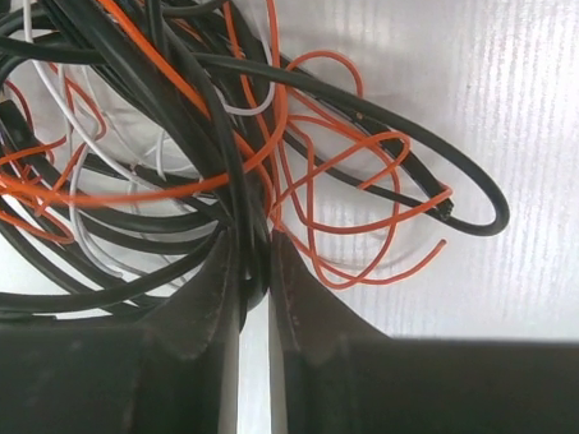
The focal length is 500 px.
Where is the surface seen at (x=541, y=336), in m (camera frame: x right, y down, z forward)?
(0.094, 0.045, 0.195)

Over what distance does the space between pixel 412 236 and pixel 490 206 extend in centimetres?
3.0

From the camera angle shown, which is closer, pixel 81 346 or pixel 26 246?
pixel 81 346

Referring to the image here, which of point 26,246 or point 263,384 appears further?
point 263,384

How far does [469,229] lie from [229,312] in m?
0.114

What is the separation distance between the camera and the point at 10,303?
0.166m

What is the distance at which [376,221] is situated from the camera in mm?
194

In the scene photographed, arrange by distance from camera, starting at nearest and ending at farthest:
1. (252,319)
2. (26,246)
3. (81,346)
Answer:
(81,346) → (26,246) → (252,319)

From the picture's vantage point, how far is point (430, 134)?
160 mm

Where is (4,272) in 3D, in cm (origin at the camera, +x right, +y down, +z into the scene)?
(-14.7, 2.9, 24.9)

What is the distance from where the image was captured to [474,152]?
0.178 meters

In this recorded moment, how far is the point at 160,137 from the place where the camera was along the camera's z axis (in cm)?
19.1

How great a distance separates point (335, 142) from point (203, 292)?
0.103m

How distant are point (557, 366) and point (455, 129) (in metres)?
0.153

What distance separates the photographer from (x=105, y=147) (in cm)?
19.7

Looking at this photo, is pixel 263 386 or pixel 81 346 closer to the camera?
pixel 81 346

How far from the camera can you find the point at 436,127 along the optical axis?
17.8cm

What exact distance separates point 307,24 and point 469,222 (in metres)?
0.093

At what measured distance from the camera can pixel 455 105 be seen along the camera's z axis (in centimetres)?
17.4

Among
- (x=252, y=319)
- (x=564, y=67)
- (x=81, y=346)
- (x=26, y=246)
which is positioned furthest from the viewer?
(x=252, y=319)

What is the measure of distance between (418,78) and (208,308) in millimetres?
121

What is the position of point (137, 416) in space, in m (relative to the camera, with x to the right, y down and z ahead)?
(-0.011, 0.014, 0.036)

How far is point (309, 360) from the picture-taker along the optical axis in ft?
0.135
